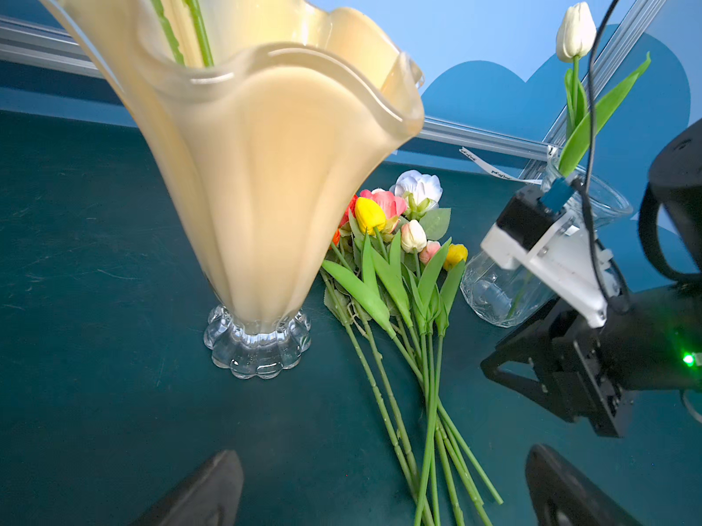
how far is the rose located at x=417, y=187 off the gripper line vertically in the hand cam
(Unit: cm) Leave out the unit. Count up as positive.
Answer:
1.7
How far is the yellow tulip located at x=370, y=216 from my fingertips (cm)? Leave out the unit.
Answer:
26.7
Along the approach direction, how far must the gripper still advance to reach the rose located at x=417, y=187 (cm)? Leave out the unit.
Answer:
31.8
Find the left/right offset of the rose located at x=417, y=187 relative to the tips of the gripper. (Unit: cm) Leave out the unit. Use signs: + is right.
Answer:
4.2
